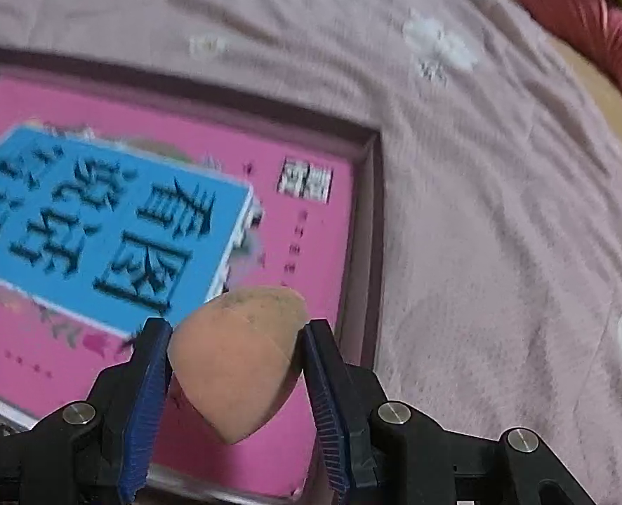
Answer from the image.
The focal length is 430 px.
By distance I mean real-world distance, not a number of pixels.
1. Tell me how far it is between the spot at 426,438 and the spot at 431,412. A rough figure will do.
Measured in 3D, the distance from the spot at 426,438 to the spot at 431,412 is 0.12m.
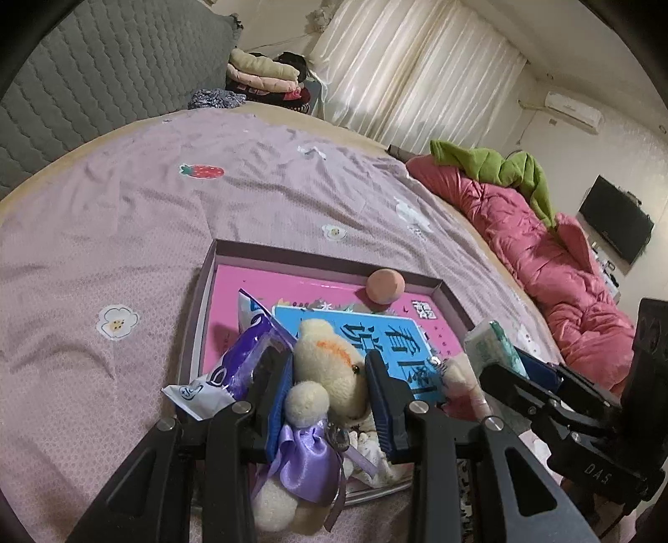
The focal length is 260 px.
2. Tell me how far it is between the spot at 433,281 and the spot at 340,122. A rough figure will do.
Measured in 3D, the distance from the spot at 433,281 to the spot at 340,122 is 2.60m.
